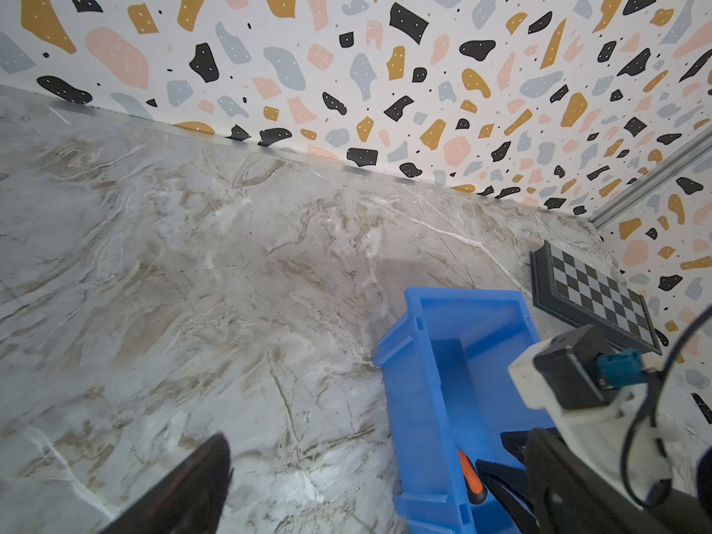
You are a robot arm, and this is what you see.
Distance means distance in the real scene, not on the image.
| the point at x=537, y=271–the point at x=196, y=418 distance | 55.5 cm |
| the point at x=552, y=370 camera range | 15.0 cm |
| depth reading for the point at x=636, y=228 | 68.5 cm |
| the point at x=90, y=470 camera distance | 24.0 cm |
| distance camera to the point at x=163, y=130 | 43.1 cm |
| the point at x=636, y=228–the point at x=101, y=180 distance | 102.4 cm |
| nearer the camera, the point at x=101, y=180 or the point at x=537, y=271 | The point at x=101, y=180 |
